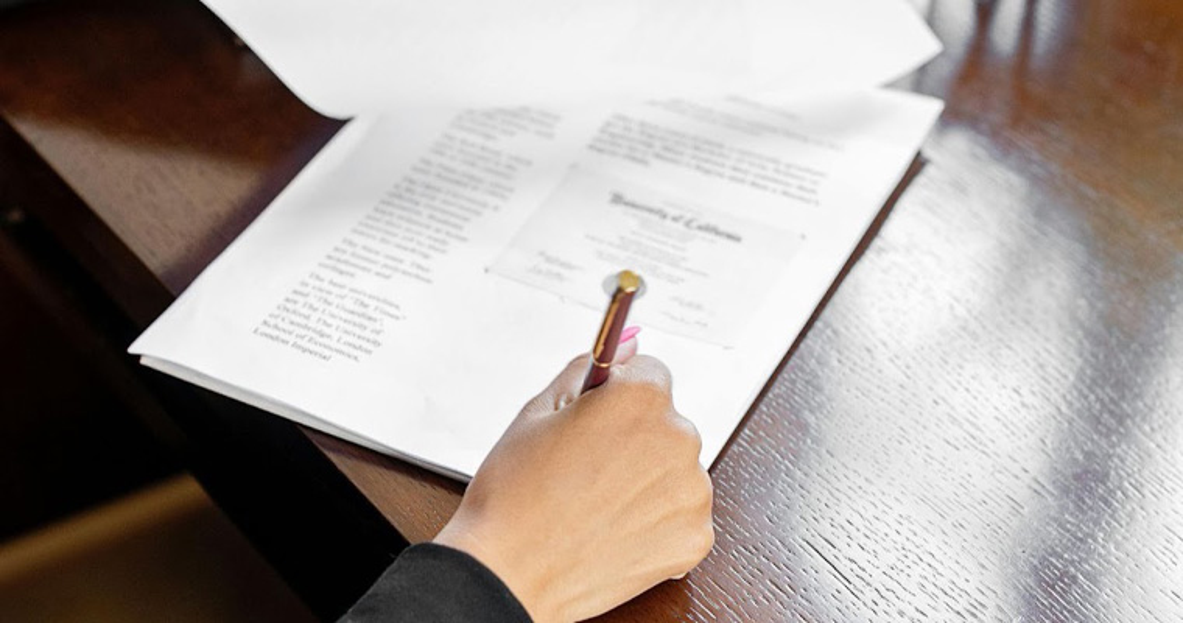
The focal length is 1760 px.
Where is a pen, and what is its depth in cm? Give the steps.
Location: (610, 329)
Endpoints: (586, 393), (632, 271)
Size in pixels = sqrt((632 - 586)^2 + (393 - 271)^2) = 130 px
Physical size ≈ 4.1 cm
Depth = focal length * physical size / size in pixels = 1760 * 4.1 / 130 = 55.5 cm
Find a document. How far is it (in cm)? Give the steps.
Location: (530, 259)
Endpoints: (137, 352), (903, 172)
Size in pixels = sqrt((903 - 137)^2 + (352 - 172)^2) = 787 px
Physical size ≈ 30.2 cm
Depth = focal length * physical size / size in pixels = 1760 * 30.2 / 787 = 67.5 cm
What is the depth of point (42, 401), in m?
0.946
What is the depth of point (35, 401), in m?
0.943
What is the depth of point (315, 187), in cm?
71.7
